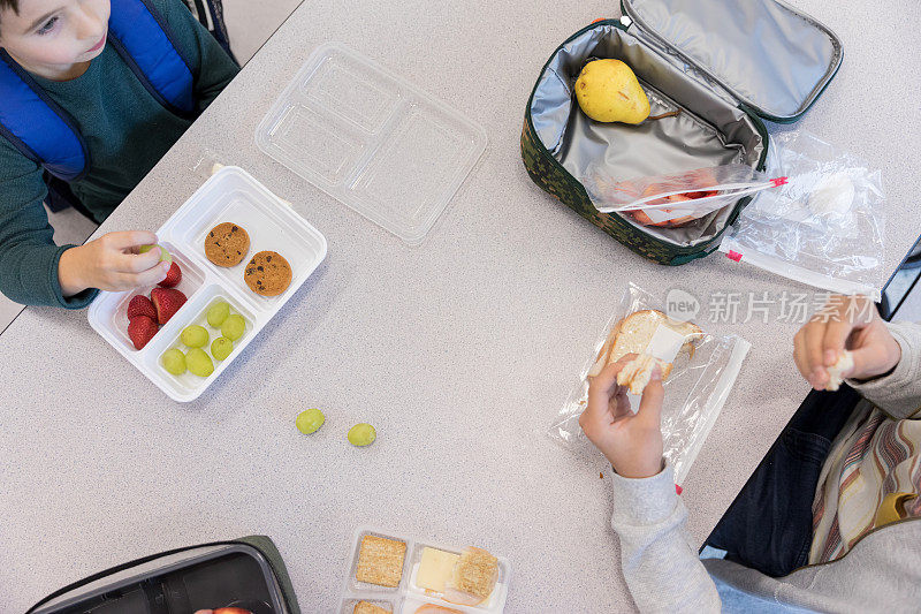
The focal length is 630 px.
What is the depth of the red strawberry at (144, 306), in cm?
85.0
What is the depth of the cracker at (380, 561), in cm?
81.0
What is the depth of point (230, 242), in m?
0.884
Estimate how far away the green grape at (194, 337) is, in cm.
84.8
